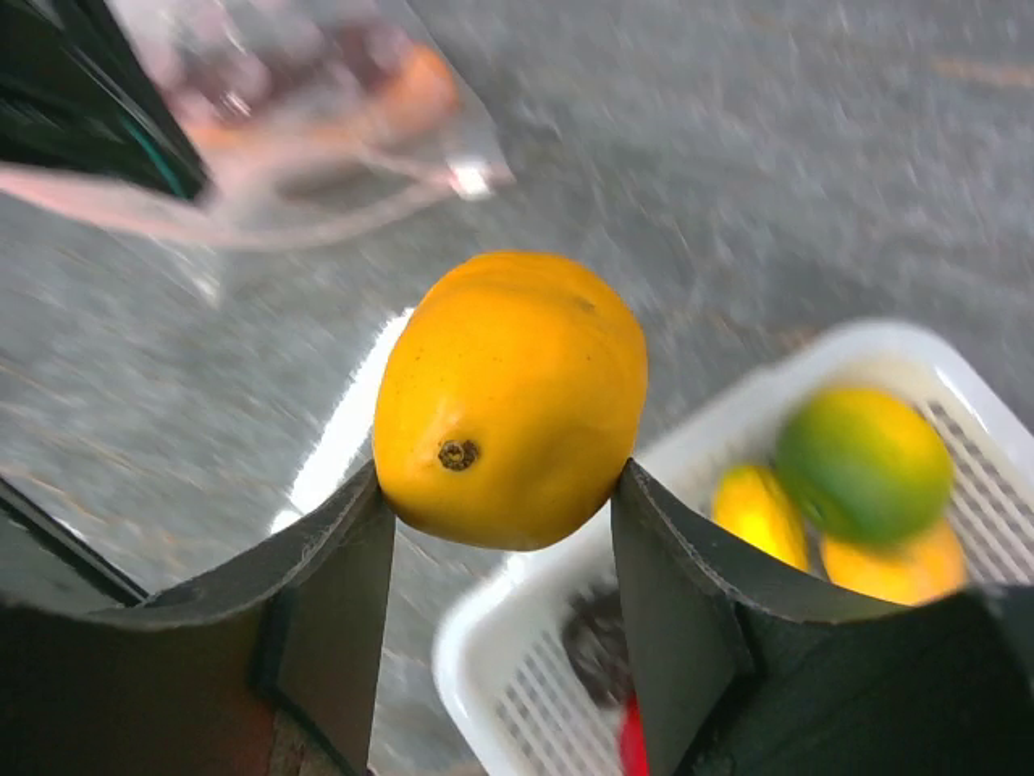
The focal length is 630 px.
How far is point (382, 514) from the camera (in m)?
0.127
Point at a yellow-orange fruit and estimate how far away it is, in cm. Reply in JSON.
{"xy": [508, 396], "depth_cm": 11.9}
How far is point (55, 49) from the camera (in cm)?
19.2
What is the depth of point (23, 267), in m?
0.444
